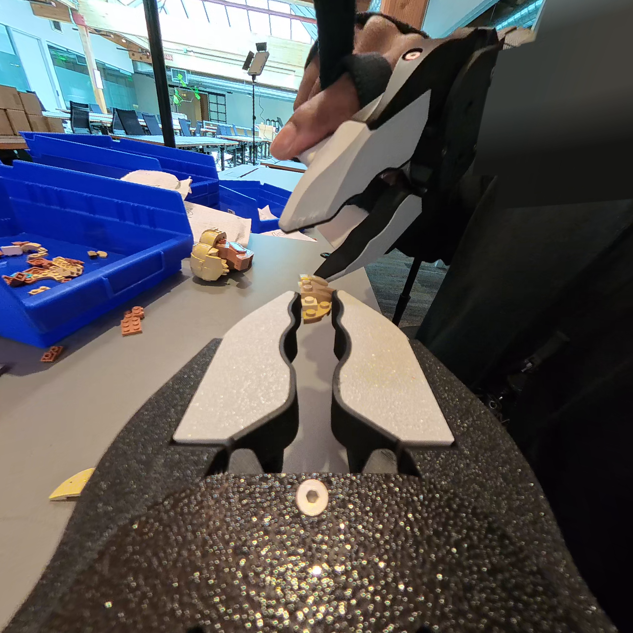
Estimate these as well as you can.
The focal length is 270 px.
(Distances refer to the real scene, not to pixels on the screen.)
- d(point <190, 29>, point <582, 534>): 7.700 m
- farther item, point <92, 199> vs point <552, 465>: point <92, 199>
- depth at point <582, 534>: 0.149 m
